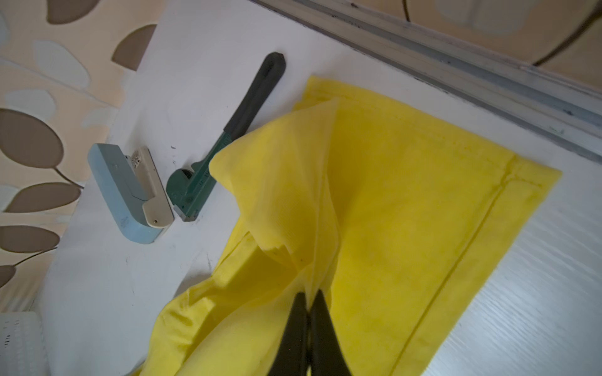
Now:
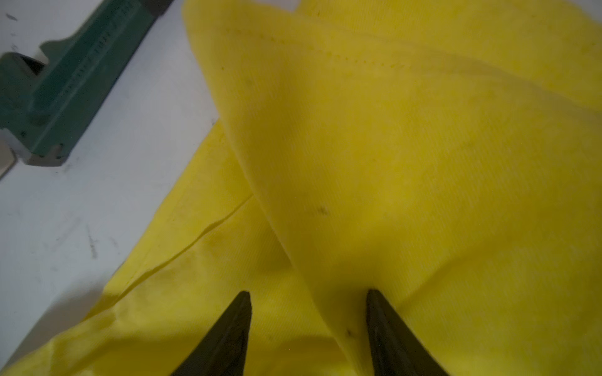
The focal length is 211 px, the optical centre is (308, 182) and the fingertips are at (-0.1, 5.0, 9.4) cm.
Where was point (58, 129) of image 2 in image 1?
[196, 203]
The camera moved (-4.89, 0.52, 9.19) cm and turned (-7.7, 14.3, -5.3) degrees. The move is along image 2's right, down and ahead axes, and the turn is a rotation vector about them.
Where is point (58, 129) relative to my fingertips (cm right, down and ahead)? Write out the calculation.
Match in image 1: (196, 203)
Lens distortion: small
With the camera's turn undone = (196, 203) rotated by (7.7, -14.3, 5.3) degrees = (116, 161)
Shift in x = 116 - 58 = 58 px
Pixels from centre = 116 - 308 = -192 px
Depth = (focal length * move right - pixels from centre * move ahead) / shift = (211 * (-4.89) - (-192) * 9.19) / 58 = (-1031.79 - (-1764.48)) / 58 = 732.69 / 58 = 12.6 cm
Right of the camera ≈ -15.0 cm
Down from the camera ≈ -3.0 cm
Offset = (right, down, depth) - fingertips = (-15.0, -3.0, 12.6) - (-0.1, 5.0, 9.4) = (-14.9, -8.0, 3.2) cm
Between the fingers? no
